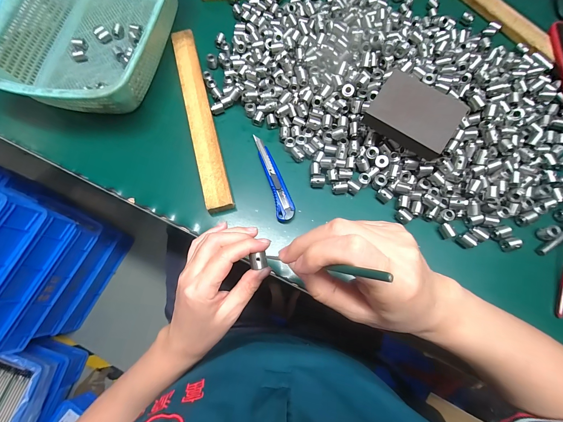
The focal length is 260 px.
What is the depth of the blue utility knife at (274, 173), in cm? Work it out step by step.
Opposite edges: (259, 137), (284, 223)
Physical span across the view ≈ 12.2 cm
Span in the image = √((284 − 259)² + (223 − 137)²) = 90 px
Depth = focal length × physical span / span in the image = 260 × 12.2 / 90 = 35.2 cm
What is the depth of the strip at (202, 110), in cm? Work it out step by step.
Opposite edges: (177, 31), (222, 211)
Physical span across the view ≈ 27.5 cm
Span in the image = √((222 − 177)² + (211 − 31)²) = 186 px
Depth = focal length × physical span / span in the image = 260 × 27.5 / 186 = 38.4 cm
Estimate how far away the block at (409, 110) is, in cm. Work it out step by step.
Opposite edges: (377, 93), (453, 135)
Physical span across the view ≈ 10.5 cm
Span in the image = √((453 − 377)² + (135 − 93)²) = 87 px
Depth = focal length × physical span / span in the image = 260 × 10.5 / 87 = 31.4 cm
